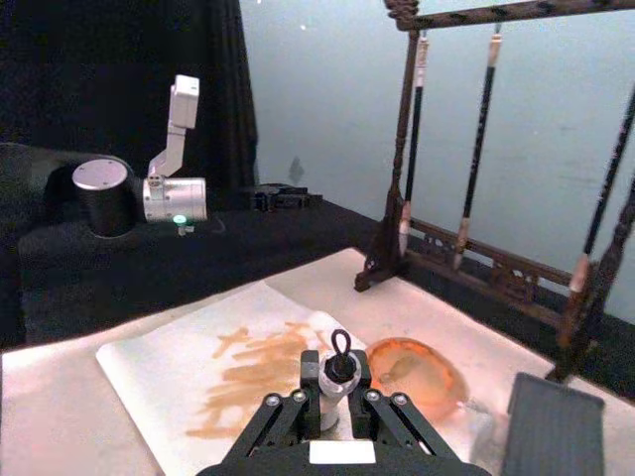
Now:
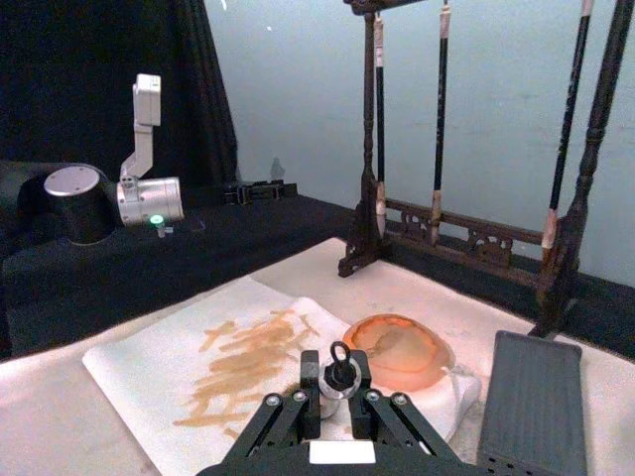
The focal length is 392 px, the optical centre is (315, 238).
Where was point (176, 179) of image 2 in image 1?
[202, 181]
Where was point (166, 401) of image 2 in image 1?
[178, 408]
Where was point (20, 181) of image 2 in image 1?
[49, 170]
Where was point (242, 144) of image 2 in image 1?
[262, 141]
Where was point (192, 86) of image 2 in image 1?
[220, 80]
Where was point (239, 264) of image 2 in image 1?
[255, 268]
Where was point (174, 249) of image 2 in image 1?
[191, 246]
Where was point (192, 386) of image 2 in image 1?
[205, 394]
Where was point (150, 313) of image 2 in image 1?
[164, 312]
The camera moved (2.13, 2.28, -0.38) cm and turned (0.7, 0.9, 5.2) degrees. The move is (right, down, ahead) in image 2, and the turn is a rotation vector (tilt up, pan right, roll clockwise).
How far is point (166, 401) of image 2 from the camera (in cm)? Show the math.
Match in image 1: (178, 408)
Lens distortion: small
With the camera's turn undone = (178, 408) rotated by (-0.7, -0.9, -5.2) degrees = (187, 427)
Disparity in y = 427 - 401 = 26 px
Pixels from centre = 427 - 238 = 189 px
Depth = (focal length * move down - pixels from centre * move ahead) / disparity = (392 * 2.28 - 189 * (-0.38)) / 26 = (893.76 - (-71.82)) / 26 = 965.58 / 26 = 37.1 cm
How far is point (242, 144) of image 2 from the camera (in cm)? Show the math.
Match in image 1: (262, 141)
Lens distortion: small
With the camera's turn undone = (262, 141) rotated by (-0.7, -0.9, -5.2) degrees = (248, 151)
Disparity in y = 151 - 144 = 7 px, too small to triangulate
Depth by eye ≈ 111.2 cm
